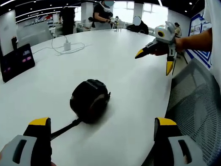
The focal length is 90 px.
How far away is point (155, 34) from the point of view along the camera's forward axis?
0.28 metres

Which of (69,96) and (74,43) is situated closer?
(69,96)

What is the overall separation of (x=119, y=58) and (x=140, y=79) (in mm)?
195

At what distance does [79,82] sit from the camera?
0.987 ft

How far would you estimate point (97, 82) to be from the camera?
18.0 cm

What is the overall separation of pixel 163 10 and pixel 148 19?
1217 millimetres

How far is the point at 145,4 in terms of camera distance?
140.26 inches

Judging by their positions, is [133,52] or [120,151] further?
[133,52]

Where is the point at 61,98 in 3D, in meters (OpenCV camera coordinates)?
(-0.145, 0.047, 0.237)

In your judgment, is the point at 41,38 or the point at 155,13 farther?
the point at 155,13

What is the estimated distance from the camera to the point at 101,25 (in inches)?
56.01

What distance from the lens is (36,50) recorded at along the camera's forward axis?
0.53 metres

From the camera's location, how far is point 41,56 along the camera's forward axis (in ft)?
1.47

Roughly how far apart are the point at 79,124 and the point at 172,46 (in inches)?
15.21

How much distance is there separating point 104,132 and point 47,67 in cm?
38.4

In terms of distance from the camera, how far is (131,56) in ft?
1.67

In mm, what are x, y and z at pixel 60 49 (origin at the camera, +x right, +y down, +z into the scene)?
(-346, -227, 529)
